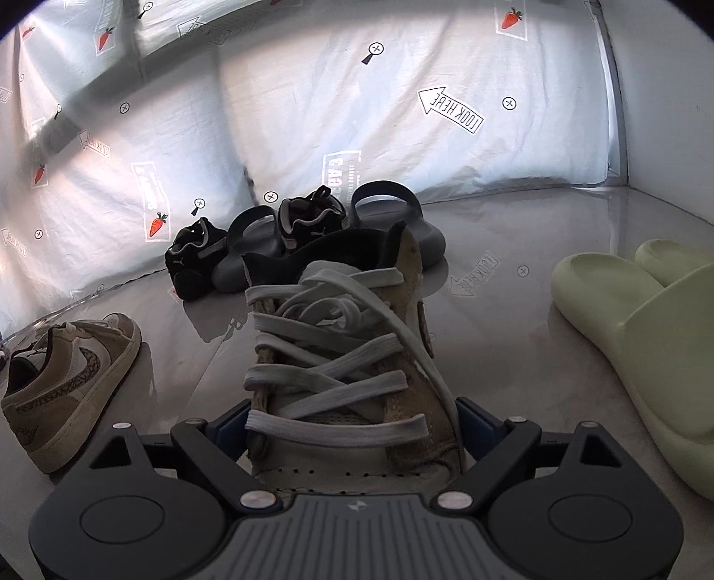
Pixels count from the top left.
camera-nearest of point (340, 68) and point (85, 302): Point (340, 68)
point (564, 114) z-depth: 49 centimetres
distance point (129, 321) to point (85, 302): 61 centimetres
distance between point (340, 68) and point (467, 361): 58 centimetres
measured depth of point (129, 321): 35 centimetres
